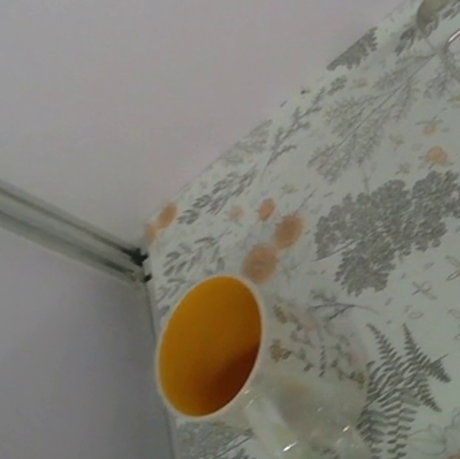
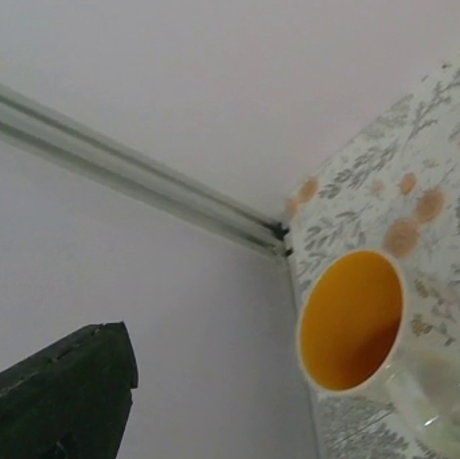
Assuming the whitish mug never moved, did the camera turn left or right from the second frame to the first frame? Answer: right
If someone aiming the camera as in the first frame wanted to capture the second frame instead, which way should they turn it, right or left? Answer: left
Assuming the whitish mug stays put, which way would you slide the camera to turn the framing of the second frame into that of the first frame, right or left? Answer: right
